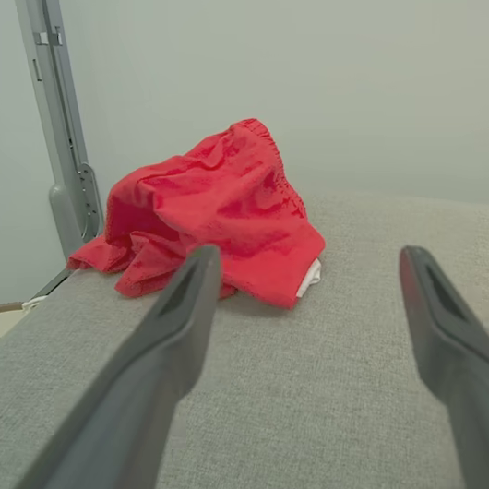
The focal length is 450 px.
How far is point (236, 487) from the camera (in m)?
0.224
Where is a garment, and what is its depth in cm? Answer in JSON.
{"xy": [218, 197], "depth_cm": 32.3}
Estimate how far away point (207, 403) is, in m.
0.262
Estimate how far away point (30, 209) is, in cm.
74.8
